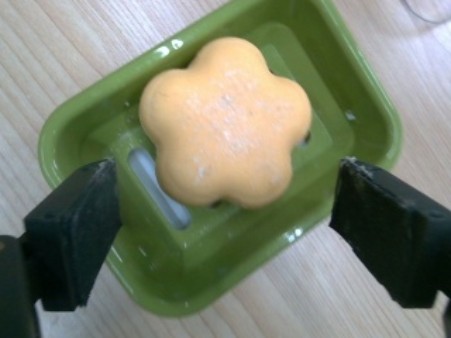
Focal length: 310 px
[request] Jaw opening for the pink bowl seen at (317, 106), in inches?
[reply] The camera can't see the pink bowl from here.
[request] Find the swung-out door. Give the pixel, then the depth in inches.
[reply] I can't tell, because I don't see any swung-out door.
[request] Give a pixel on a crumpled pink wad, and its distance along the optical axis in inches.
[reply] I don't see any crumpled pink wad in this image.
